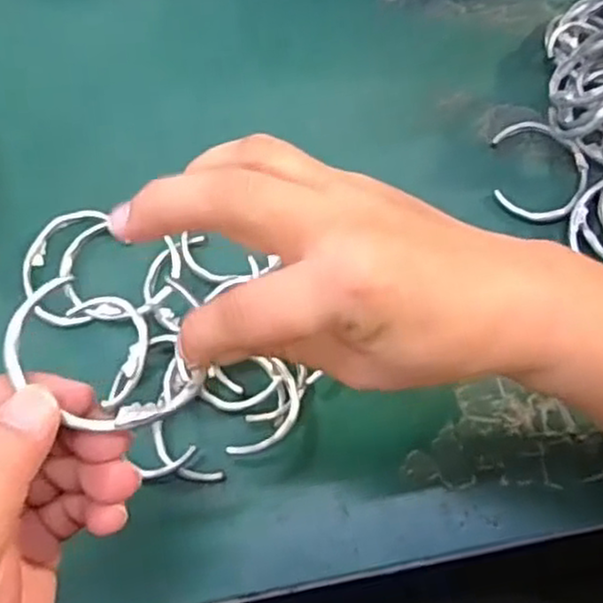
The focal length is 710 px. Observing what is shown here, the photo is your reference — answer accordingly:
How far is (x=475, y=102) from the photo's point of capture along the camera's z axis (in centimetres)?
43.1

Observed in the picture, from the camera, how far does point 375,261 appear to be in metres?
0.214

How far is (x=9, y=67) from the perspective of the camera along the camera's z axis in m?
0.451

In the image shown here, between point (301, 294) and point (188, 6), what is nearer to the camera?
point (301, 294)

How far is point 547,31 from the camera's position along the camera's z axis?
437mm

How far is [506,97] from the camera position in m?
0.431

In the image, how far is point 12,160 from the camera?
428 millimetres

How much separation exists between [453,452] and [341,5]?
0.299 metres

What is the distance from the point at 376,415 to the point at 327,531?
0.194 feet

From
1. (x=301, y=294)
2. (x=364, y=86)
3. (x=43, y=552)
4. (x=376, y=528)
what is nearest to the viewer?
(x=301, y=294)

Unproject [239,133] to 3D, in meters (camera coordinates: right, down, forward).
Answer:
(-0.039, -0.106, 0.437)

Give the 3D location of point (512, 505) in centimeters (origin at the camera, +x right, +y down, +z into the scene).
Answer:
(10.0, 9.5, 34.7)

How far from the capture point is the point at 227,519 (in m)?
0.349

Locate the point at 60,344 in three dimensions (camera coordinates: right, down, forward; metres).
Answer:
(-0.127, 0.021, 0.387)

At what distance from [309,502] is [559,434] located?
0.127 meters

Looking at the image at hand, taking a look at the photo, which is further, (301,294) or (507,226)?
(507,226)

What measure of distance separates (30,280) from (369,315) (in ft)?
0.811

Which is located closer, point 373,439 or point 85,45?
point 373,439

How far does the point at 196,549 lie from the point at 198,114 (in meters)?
0.252

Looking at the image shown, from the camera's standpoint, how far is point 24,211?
41.9 centimetres

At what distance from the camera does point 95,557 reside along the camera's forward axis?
336 millimetres

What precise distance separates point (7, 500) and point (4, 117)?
29.5 cm

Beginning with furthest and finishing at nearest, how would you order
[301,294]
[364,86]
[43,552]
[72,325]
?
[364,86] → [72,325] → [43,552] → [301,294]
